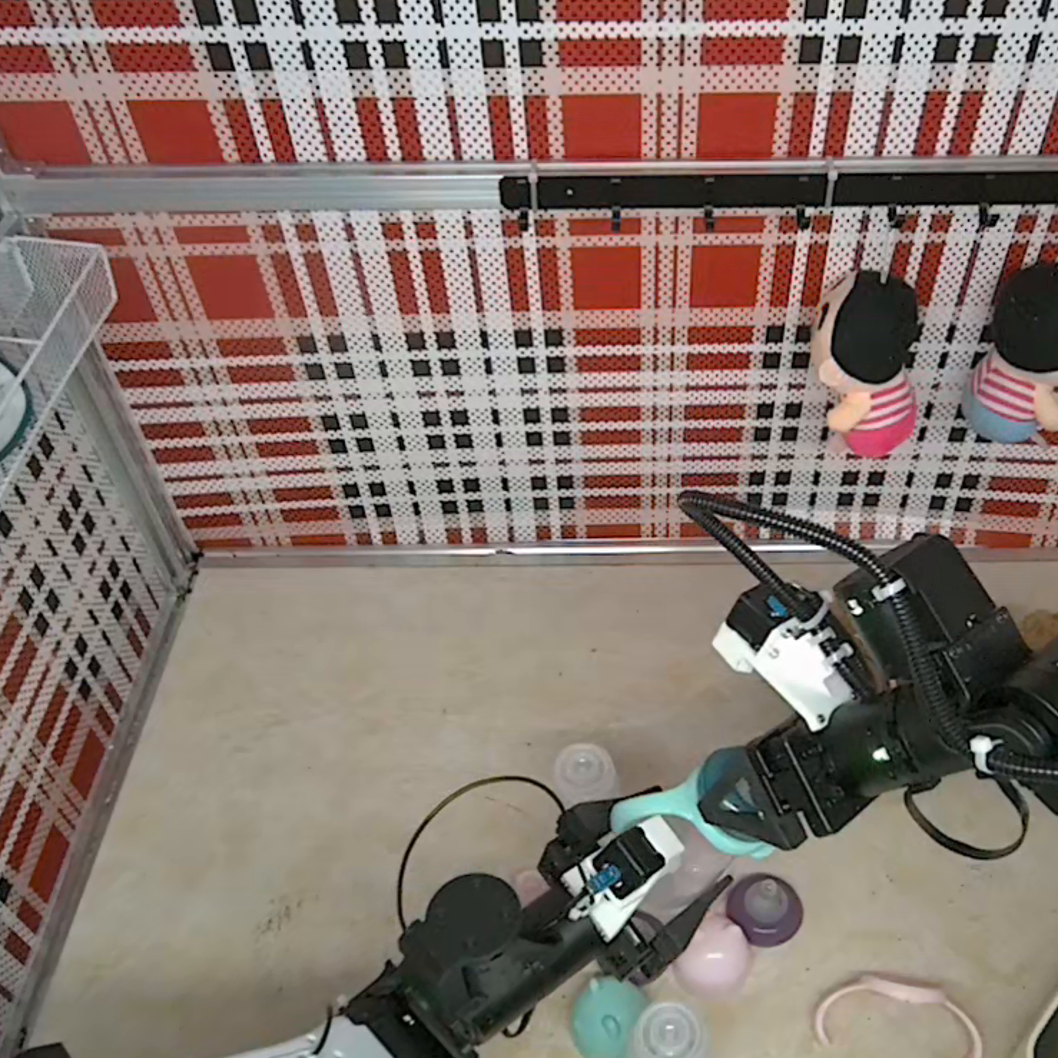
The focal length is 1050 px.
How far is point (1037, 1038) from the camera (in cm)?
81.1
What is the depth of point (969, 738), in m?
0.505
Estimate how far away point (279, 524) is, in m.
1.257
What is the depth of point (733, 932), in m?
0.892
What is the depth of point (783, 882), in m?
0.957
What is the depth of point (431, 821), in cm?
58.5
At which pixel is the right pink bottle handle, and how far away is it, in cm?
(899, 989), 84.9 cm
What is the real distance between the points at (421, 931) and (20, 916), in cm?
57.0
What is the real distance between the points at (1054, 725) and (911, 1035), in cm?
49.9
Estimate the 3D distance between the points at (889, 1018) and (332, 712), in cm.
63.3
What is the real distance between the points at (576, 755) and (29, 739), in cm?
52.9
